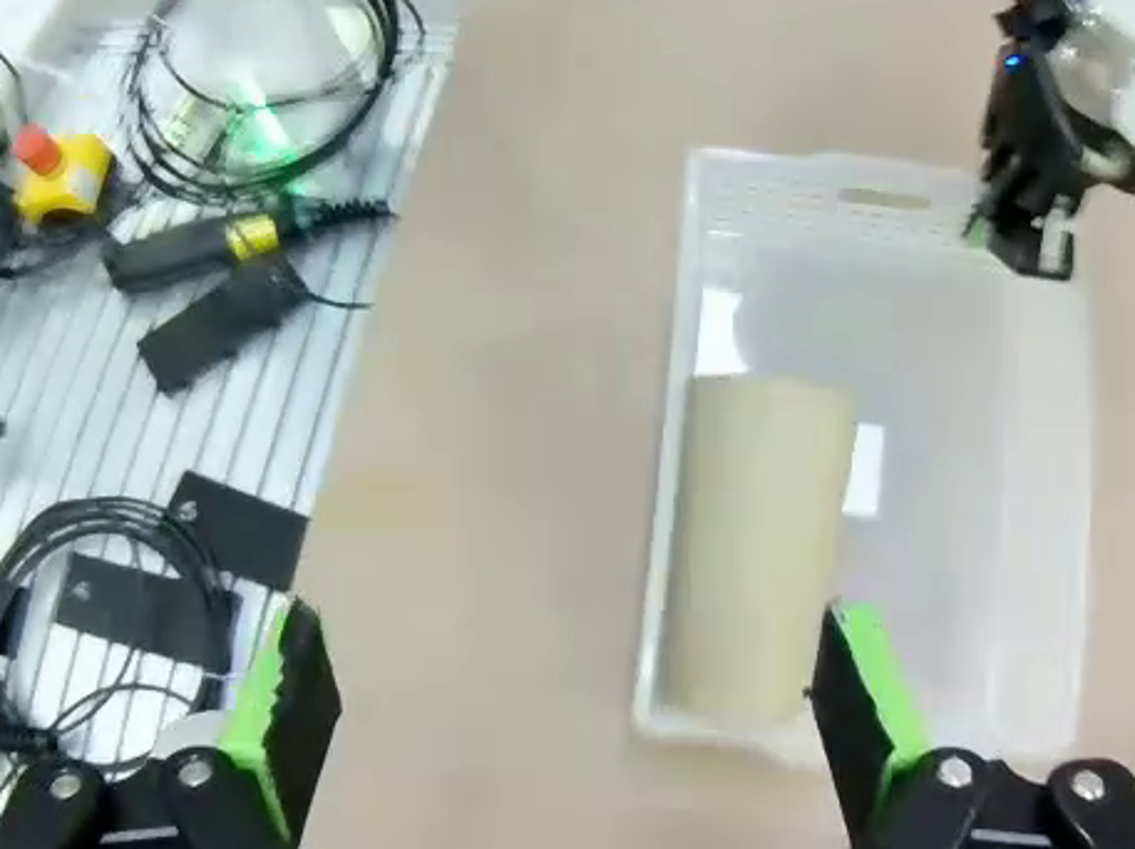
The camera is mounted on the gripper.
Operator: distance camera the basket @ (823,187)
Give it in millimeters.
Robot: 447
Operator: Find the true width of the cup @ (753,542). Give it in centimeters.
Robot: 7.5
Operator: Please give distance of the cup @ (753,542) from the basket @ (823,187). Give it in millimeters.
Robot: 186
